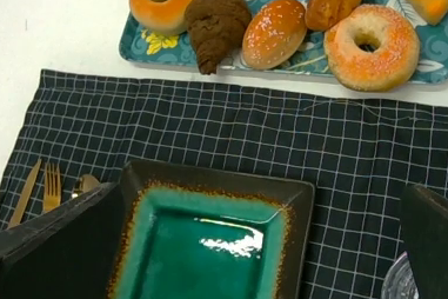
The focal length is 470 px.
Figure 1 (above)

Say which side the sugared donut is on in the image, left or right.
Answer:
right
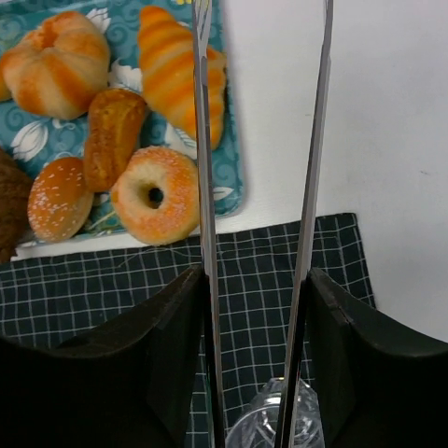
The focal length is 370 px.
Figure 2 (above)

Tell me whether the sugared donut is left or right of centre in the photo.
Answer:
left
